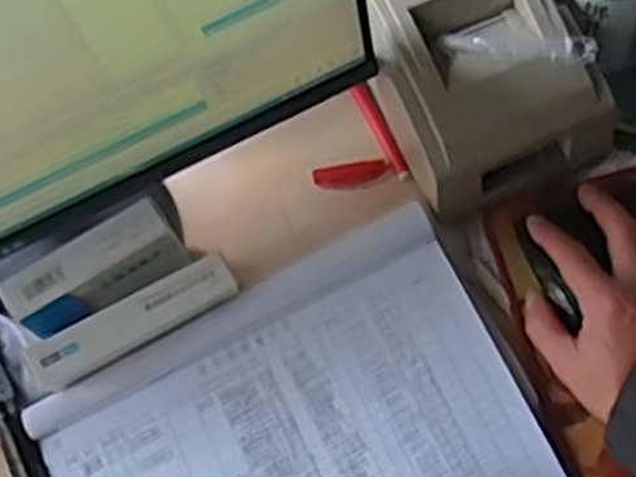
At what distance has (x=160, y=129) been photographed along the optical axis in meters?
0.579

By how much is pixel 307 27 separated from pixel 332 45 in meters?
0.029

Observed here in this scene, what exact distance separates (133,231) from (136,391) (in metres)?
0.106

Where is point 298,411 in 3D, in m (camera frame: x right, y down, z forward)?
(-0.011, 0.110, 0.619)

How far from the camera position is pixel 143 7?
0.473 m

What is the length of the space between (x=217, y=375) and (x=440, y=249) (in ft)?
0.544

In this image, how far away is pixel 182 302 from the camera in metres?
0.606

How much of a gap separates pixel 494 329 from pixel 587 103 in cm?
15.8

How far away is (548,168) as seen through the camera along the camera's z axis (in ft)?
2.108

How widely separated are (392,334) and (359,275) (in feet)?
0.151

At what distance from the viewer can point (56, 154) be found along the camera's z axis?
555 mm

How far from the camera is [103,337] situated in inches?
23.50

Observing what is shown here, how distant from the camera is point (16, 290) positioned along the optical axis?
23.78 inches

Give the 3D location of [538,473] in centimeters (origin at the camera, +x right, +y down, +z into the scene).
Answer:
(13.7, 14.6, 58.5)

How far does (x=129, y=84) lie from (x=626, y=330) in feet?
1.035

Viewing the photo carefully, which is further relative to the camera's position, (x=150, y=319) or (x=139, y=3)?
(x=150, y=319)

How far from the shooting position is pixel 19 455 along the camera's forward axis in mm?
633

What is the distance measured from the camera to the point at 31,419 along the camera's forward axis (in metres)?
0.636

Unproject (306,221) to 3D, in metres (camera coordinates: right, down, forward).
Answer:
(-0.007, -0.013, 0.688)
